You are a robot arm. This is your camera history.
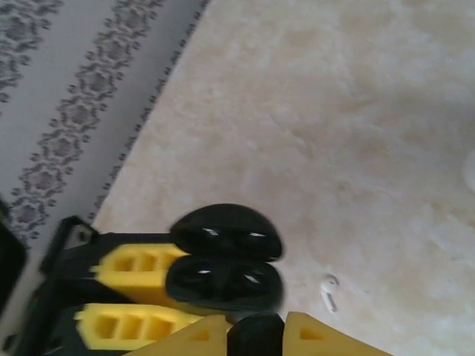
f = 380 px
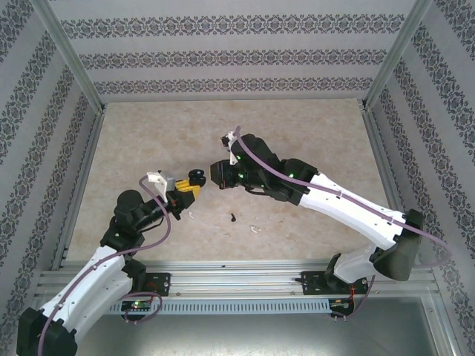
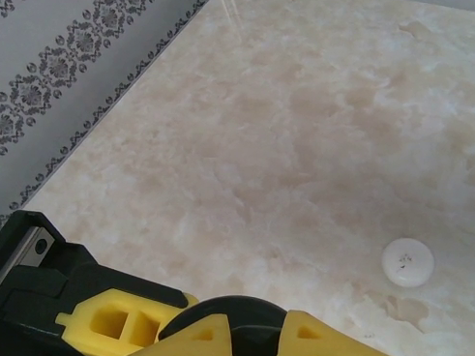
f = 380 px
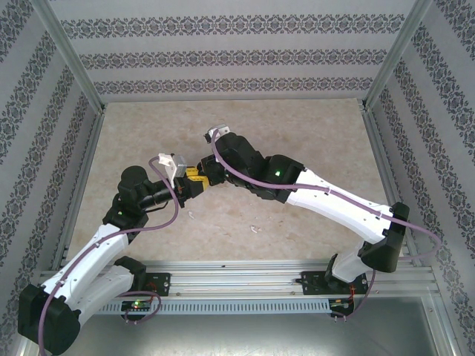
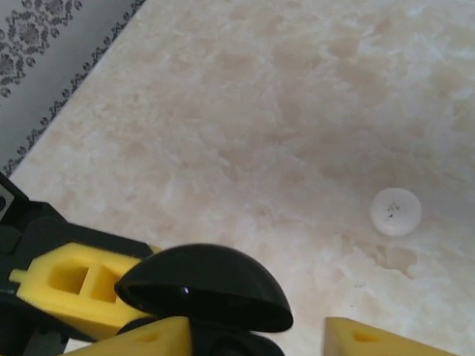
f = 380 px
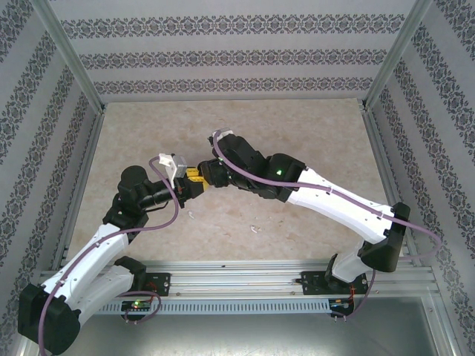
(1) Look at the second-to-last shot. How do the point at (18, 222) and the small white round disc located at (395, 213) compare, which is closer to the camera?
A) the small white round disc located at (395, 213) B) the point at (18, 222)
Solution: B
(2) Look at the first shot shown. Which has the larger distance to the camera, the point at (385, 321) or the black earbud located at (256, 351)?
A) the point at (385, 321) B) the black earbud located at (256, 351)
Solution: A
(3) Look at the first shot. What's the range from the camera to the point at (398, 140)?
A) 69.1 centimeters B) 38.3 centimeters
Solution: B
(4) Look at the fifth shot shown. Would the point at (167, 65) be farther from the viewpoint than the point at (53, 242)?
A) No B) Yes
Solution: B
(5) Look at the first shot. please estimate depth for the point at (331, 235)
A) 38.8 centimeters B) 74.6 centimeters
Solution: A
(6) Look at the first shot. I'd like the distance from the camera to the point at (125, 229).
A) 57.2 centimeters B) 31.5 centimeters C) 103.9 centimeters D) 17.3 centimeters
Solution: A
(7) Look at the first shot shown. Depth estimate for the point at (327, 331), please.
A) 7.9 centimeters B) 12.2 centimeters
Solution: A
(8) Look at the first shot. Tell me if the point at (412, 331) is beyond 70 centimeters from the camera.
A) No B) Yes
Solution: A
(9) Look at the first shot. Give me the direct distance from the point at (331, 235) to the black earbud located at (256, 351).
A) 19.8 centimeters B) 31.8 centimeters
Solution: B
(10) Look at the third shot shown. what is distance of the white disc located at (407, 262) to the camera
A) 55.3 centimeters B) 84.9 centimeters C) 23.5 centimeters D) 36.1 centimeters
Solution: D
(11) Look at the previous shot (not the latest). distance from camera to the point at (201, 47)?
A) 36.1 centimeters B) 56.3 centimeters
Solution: B
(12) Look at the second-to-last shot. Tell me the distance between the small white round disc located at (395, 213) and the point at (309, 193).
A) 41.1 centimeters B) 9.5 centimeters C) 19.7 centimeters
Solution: B
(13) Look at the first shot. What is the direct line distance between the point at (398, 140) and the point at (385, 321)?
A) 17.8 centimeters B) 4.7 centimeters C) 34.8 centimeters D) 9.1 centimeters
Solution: A
